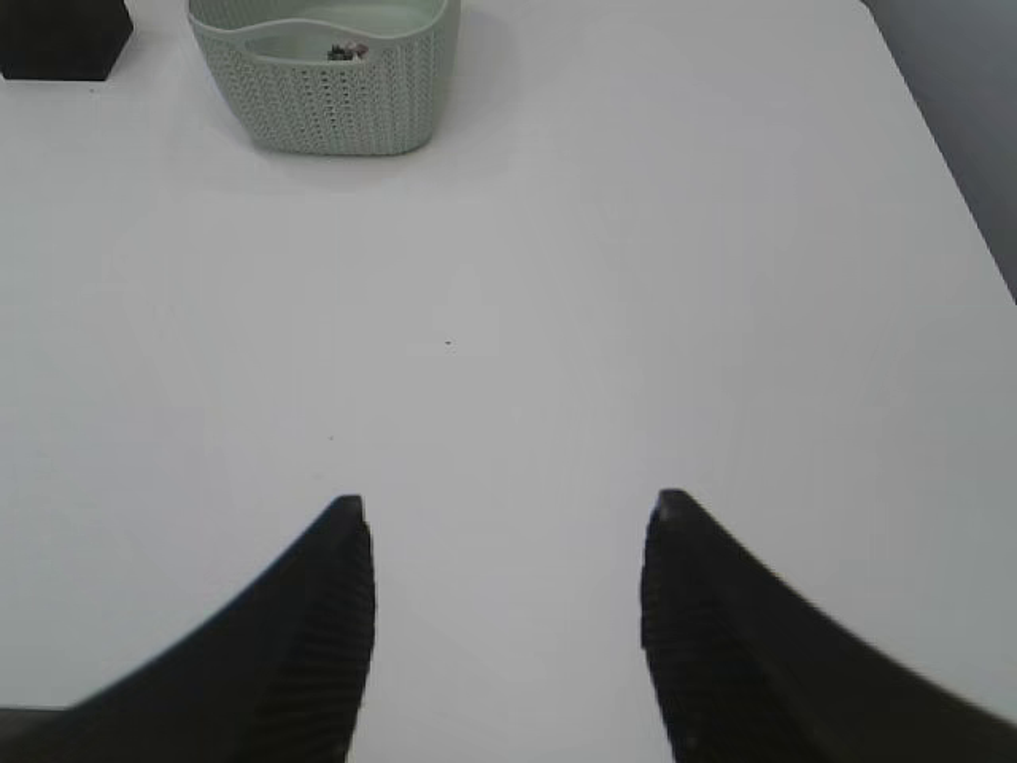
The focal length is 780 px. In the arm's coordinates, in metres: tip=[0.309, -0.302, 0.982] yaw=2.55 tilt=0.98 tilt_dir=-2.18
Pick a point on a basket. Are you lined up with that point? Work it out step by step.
Basket: pixel (328, 70)
Where the gripper would land if lowered straight down: (474, 712)
Error right in the picture ≈ -0.087 m
Error up in the picture ≈ 0.325 m
Picture right, in the arm's axes = (cos(yaw), sin(yaw)) = (cos(2.55), sin(2.55)) = (-0.830, 0.558)
Picture up, in the arm's axes = (-sin(yaw), cos(yaw)) = (-0.558, -0.830)
Move = error right × picture right + error up × picture up = -0.087 × (-0.830, 0.558) + 0.325 × (-0.558, -0.830) = (-0.109, -0.318) m
New position = tip + move = (0.309, -0.302) + (-0.109, -0.318) = (0.200, -0.620) m
Distance to move = √((-0.109)² + (-0.318)²) = 0.336 m
Lined up (within 0.02 m)? 0.336 ≥ 0.02, so no
